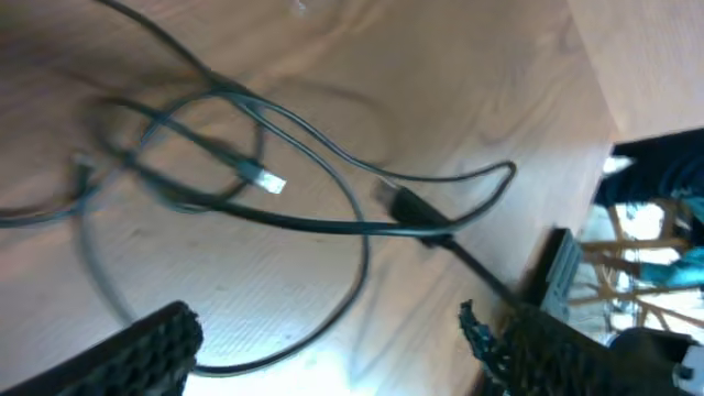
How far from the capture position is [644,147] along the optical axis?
1485mm

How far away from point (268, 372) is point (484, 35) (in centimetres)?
47.0

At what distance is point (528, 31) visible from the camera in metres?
0.549

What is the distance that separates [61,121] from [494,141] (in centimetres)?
43.8

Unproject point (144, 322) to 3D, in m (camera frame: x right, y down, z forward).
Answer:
(-0.046, 0.027, 0.078)

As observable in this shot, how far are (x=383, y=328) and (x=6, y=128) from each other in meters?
0.300

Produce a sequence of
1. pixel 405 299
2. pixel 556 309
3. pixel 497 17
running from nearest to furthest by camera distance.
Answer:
pixel 405 299 → pixel 556 309 → pixel 497 17

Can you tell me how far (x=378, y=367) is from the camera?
1.058 feet

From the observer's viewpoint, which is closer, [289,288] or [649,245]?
[289,288]

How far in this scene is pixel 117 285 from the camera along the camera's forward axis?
21.3 cm

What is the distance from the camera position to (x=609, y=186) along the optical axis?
155.8 centimetres

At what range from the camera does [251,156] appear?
270 millimetres

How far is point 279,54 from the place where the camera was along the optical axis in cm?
29.3

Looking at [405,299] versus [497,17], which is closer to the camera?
[405,299]

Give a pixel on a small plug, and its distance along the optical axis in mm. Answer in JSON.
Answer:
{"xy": [267, 179], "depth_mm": 276}

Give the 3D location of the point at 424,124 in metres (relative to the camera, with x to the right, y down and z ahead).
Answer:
(0.075, -0.080, 0.388)

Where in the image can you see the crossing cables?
(275, 215)

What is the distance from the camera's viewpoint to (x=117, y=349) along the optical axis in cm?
6.7

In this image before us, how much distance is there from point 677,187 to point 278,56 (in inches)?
67.48
